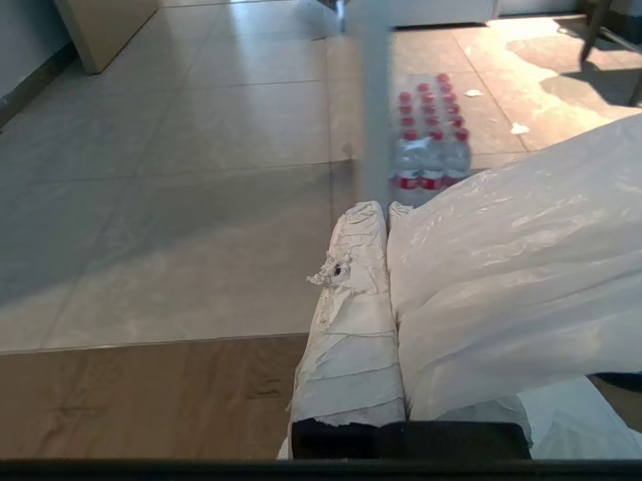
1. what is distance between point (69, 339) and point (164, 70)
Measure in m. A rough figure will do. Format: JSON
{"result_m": 1.4}
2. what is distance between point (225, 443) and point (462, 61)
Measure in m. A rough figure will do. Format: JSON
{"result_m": 1.8}
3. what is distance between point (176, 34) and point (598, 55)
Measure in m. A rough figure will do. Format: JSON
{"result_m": 2.1}
